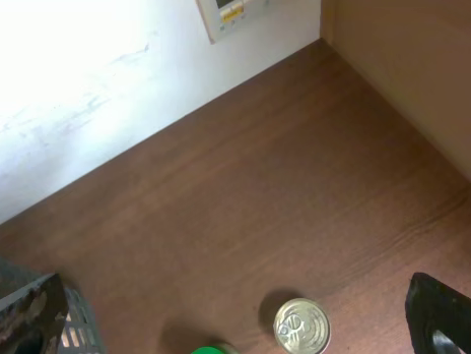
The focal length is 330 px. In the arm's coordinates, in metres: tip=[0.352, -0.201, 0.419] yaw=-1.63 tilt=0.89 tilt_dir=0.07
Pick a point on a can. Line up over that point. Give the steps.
Can: at (300, 323)
Going straight down, the gripper lands at: (286, 321)
Error right in the image ≈ 0.019 m
Error up in the image ≈ -0.003 m
Image right, in the arm's axes = (cos(yaw), sin(yaw)) = (cos(-1.63), sin(-1.63)) = (-0.059, -0.998)
Image up, in the arm's axes = (-sin(yaw), cos(yaw)) = (0.998, -0.059)
Move = error right · image right + error up · image up = 0.019 · (-0.059, -0.998) + (-0.003) · (0.998, -0.059) = (-0.004, -0.019) m
Target = tip + move = (0.352, -0.201) + (-0.004, -0.019) = (0.348, -0.220) m
Length of the move = √((-0.004)² + (-0.019)²) = 0.019 m
Lined up before moving (within 0.02 m)? 0.019 < 0.02, so yes
